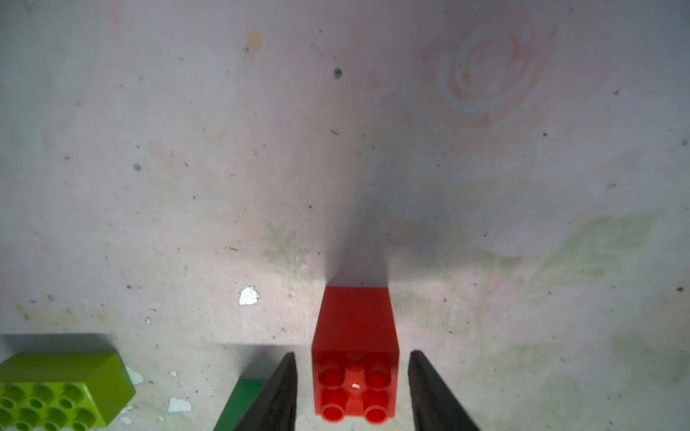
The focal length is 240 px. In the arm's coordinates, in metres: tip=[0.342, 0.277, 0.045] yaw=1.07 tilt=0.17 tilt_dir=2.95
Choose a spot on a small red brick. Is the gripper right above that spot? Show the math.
Small red brick: pixel (354, 325)
Where the gripper would land: (350, 360)
Gap right in the picture ≈ 0.002 m
Gap up in the picture ≈ 0.013 m
Picture right, in the arm's axes = (cos(yaw), sin(yaw)) = (cos(1.07), sin(1.07)) = (0.480, 0.877)
Picture up, in the arm's axes = (-sin(yaw), cos(yaw)) = (-0.877, 0.480)
Move = gap right × picture right + gap up × picture up = 0.002 × (0.480, 0.877) + 0.013 × (-0.877, 0.480) = (-0.010, 0.008) m
New position = tip + move = (0.342, 0.277) + (-0.010, 0.008) = (0.332, 0.285) m
Distance to move = √((-0.010)² + 0.008²) = 0.013 m
Lined up (within 0.02 m)? 0.013 < 0.02, so yes
